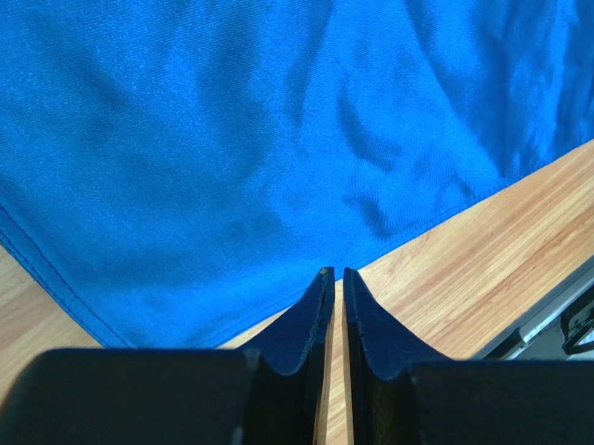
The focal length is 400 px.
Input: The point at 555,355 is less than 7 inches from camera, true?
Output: No.
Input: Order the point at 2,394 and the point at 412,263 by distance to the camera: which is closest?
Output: point at 2,394
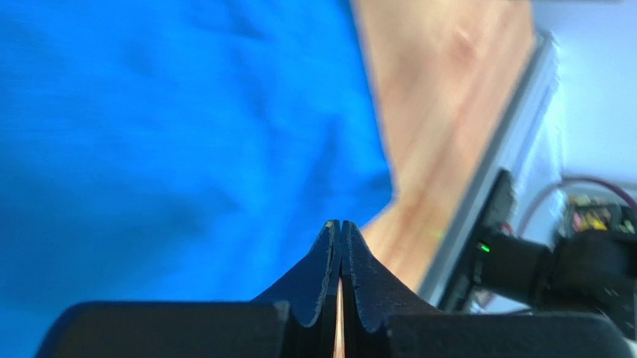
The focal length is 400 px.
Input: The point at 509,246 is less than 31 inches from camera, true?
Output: Yes.
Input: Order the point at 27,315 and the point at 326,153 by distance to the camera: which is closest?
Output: point at 27,315
